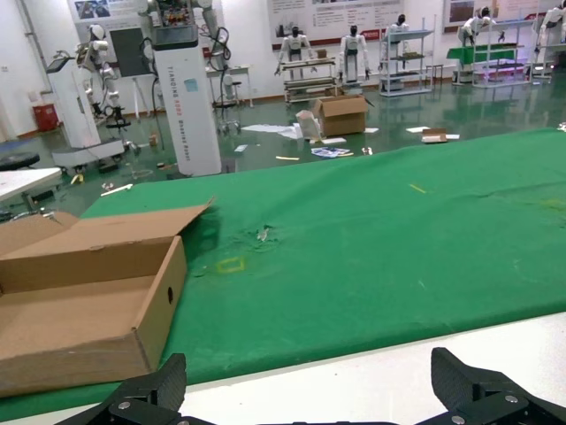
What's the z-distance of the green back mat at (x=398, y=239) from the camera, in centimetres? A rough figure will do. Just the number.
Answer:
48
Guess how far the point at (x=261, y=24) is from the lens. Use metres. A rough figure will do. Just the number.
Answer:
5.75
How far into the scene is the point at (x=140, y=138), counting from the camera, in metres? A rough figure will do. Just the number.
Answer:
4.49
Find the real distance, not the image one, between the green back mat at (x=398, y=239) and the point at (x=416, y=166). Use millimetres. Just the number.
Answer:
327
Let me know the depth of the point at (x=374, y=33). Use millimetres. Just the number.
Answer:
5851
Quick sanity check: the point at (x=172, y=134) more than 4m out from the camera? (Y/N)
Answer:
N
